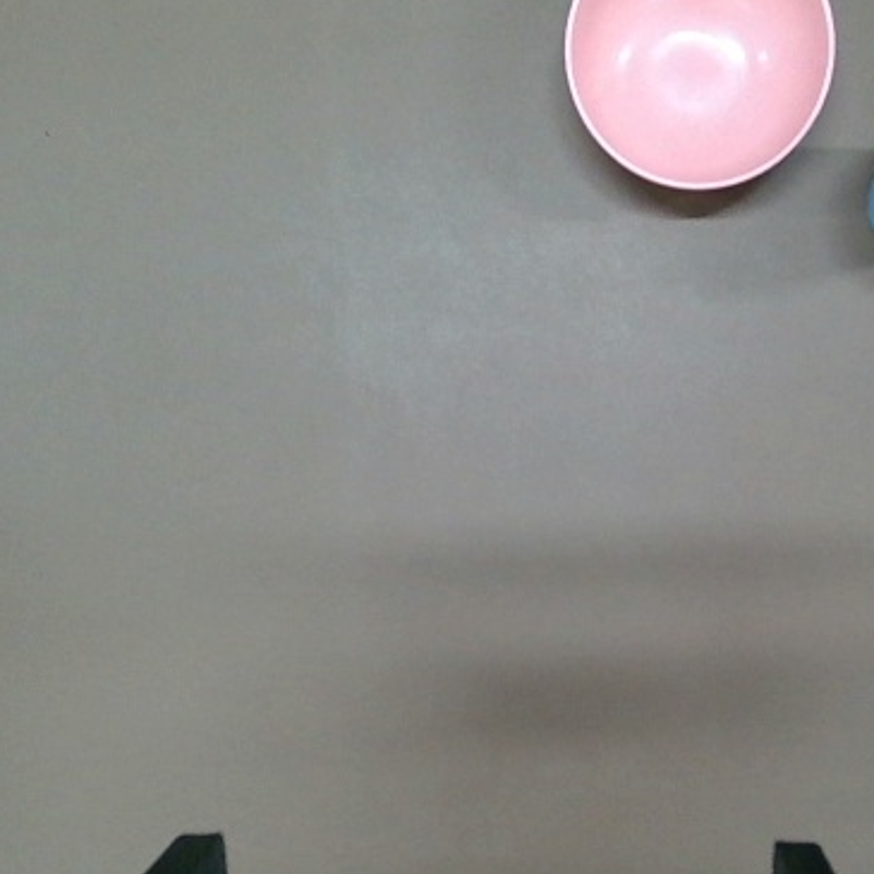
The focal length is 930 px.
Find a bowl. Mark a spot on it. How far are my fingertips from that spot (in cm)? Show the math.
Where the fingertips would meet: at (507, 860), depth ≈ 16.4 cm
Bowl: at (698, 46), depth ≈ 50.0 cm
Ahead = object depth - fingertip depth = 50.0 - 16.4 = 33.6 cm
Right of the fingertips ≈ 8.1 cm
Down from the fingertips ≈ -31.8 cm
Total distance = √(ahead² + right² + down²) = √(33.6² + 8.1² + (-31.8)²) = 47.0 cm
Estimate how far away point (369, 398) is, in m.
0.540
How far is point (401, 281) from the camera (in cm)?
53.1
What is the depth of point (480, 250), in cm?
52.8
